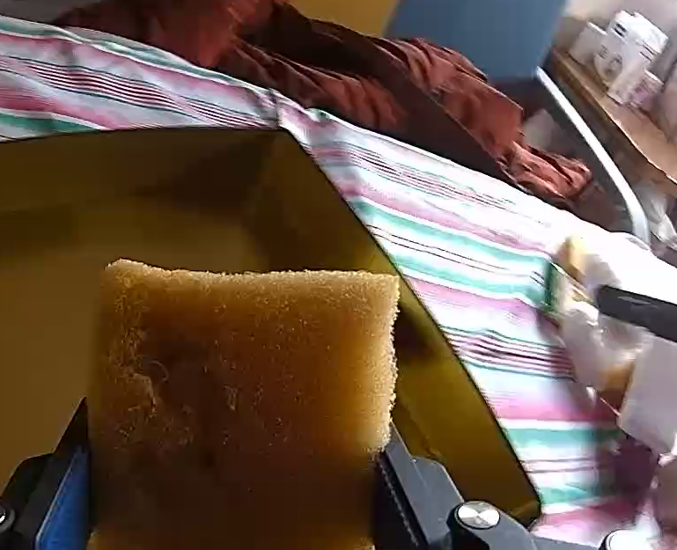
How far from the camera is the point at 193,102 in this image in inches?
15.80

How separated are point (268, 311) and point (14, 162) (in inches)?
8.34

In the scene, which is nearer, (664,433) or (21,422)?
(21,422)

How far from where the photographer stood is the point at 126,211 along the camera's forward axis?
0.30m

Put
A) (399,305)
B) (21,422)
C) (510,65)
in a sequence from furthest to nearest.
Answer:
(510,65) > (399,305) > (21,422)

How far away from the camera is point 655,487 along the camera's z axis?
14.98 inches

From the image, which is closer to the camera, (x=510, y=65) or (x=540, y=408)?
(x=540, y=408)

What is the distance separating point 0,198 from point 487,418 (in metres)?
0.28

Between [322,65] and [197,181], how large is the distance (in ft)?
1.05

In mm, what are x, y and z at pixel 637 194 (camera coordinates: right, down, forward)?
(769, -191, 1212)

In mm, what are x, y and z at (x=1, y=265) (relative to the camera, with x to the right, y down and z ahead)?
(-171, -4, 238)

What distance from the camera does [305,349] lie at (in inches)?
3.98

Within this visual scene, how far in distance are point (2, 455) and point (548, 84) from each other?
1.18 metres

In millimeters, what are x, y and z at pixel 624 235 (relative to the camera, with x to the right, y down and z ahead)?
(477, -61, 804)

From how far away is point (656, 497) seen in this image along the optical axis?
0.37 metres

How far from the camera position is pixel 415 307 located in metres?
0.28

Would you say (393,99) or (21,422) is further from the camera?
(393,99)

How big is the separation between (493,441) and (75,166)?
0.863ft

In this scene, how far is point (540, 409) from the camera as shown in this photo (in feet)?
1.20

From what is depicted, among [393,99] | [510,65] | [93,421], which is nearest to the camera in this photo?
[93,421]

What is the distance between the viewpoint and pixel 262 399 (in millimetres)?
97

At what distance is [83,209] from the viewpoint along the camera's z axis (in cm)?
28.5
